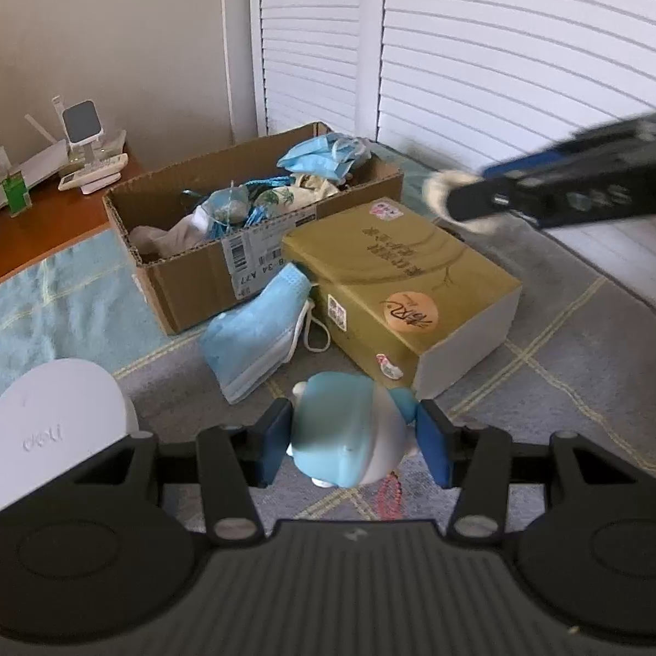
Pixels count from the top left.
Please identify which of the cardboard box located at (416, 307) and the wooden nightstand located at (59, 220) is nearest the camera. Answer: The cardboard box.
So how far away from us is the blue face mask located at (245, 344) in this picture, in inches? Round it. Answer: 9 in.
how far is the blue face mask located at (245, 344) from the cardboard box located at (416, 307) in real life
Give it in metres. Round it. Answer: 0.10 m.
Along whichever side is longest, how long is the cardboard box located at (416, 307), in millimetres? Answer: 153 mm.
